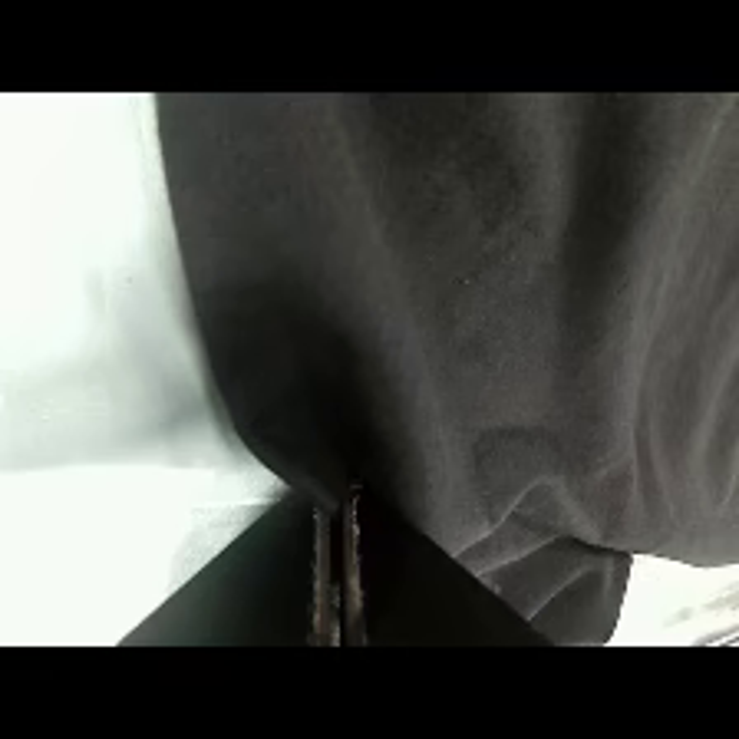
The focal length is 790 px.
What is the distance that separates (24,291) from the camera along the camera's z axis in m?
0.102

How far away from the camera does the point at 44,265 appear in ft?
0.330

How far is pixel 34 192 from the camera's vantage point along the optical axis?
0.095 metres

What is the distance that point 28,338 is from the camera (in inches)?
4.16

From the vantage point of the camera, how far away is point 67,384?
11.2 cm

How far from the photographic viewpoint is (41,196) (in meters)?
0.096

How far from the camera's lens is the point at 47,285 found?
0.102 meters

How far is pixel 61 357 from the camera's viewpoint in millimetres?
109
